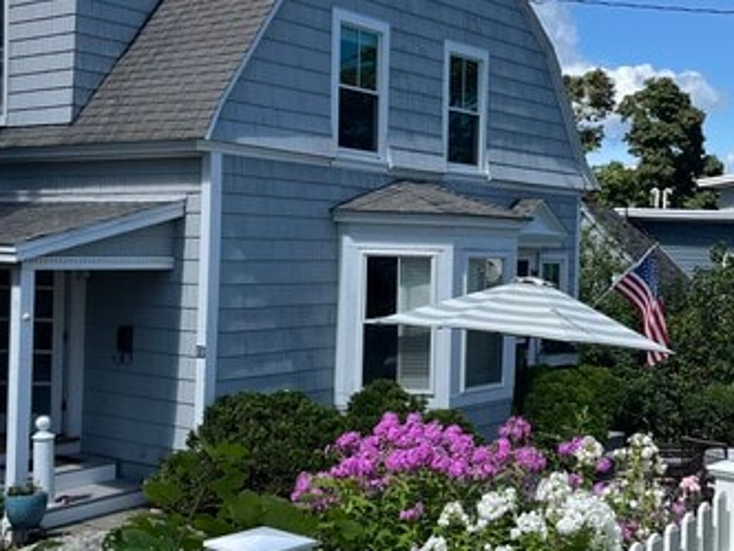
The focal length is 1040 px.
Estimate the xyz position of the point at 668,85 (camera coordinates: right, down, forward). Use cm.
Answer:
(1197, -755, 4012)

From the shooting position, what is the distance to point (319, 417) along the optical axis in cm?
1040

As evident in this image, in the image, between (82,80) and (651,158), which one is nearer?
(82,80)

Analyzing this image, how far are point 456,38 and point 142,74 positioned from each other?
4.34m

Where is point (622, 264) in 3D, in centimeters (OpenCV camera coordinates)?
(519, -22, 2075)

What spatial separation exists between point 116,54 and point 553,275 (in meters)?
7.71

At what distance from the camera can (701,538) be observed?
4039 millimetres

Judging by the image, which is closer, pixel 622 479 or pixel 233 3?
pixel 622 479

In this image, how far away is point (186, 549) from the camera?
11.4ft

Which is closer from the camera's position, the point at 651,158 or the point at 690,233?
the point at 690,233

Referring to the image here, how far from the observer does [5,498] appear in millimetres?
9478

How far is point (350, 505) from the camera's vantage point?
495 centimetres

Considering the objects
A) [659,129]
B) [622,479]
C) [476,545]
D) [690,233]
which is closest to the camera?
[476,545]

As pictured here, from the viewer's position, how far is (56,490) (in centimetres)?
1088

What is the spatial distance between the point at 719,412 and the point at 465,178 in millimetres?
4686

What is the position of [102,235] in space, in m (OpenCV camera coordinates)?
(-2.53, -0.39, 10.40)

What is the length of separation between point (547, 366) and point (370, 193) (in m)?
4.32

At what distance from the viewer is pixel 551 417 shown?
1352cm

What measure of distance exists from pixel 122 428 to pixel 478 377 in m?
4.36

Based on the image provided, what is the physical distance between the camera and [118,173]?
11591mm

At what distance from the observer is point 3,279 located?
1173 cm

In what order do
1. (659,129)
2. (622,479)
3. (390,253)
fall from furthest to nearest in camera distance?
(659,129) → (390,253) → (622,479)

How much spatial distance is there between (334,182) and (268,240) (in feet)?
4.10
